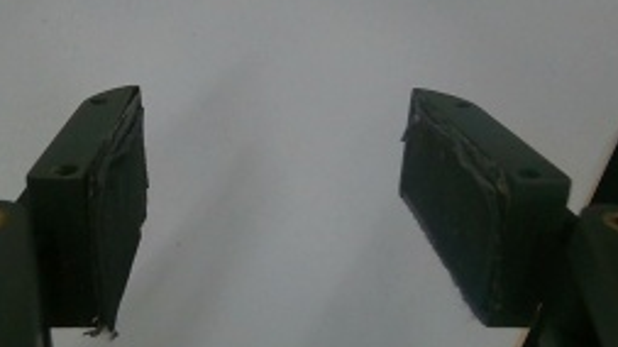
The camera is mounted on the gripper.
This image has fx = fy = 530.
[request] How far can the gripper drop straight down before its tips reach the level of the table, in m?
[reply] approximately 0.062 m
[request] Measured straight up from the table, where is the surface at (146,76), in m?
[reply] approximately 0.000 m
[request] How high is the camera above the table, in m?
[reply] approximately 0.158 m
